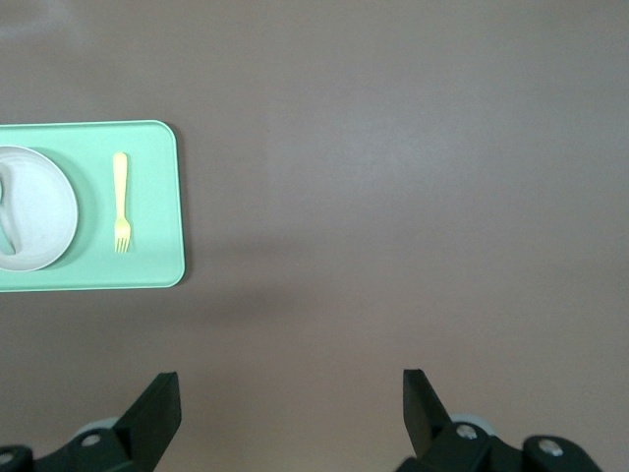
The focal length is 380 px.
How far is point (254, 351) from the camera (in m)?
0.64
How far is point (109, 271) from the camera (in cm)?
62.2
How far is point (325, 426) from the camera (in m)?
0.66
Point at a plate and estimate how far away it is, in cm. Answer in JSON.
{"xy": [44, 211], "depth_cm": 60.8}
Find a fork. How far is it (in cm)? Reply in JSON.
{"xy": [121, 203], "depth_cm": 60.6}
